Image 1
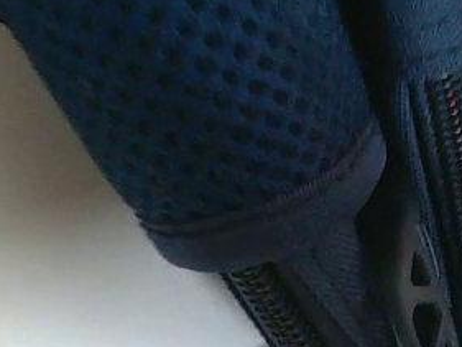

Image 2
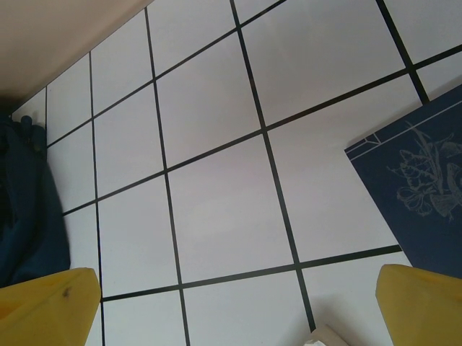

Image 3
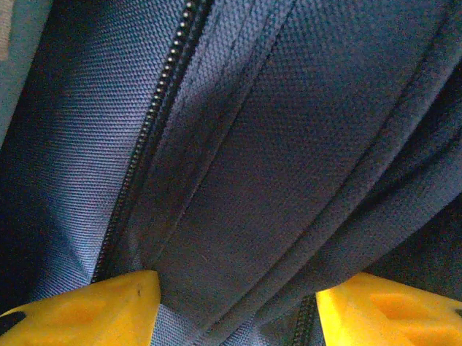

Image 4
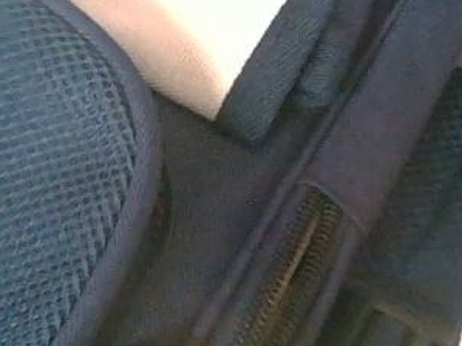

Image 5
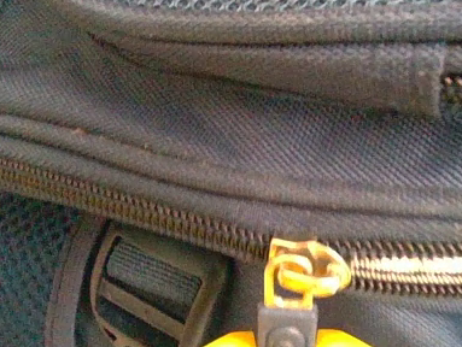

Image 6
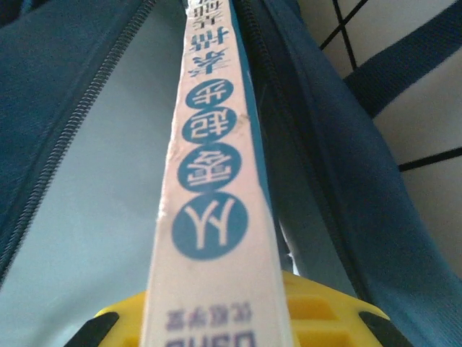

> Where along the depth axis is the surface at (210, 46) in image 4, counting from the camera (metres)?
approx. 0.139m
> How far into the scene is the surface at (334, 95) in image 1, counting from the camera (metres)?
approx. 0.080m
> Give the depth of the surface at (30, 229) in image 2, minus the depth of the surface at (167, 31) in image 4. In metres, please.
0.161m
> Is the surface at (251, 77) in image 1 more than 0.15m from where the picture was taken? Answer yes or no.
no
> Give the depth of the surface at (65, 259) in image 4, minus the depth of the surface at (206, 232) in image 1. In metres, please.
0.030m
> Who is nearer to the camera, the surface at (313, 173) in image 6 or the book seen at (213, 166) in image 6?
the book seen at (213, 166) in image 6
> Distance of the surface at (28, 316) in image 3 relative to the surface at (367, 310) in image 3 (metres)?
approx. 0.074m
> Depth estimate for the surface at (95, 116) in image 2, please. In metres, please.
approx. 0.331m
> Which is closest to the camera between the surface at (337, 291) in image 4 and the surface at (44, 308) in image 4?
the surface at (44, 308) in image 4
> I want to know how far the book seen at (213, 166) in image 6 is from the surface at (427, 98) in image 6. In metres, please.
approx. 0.128m
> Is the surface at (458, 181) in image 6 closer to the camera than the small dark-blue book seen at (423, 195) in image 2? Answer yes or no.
yes
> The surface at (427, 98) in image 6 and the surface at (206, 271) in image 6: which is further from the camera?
the surface at (427, 98) in image 6
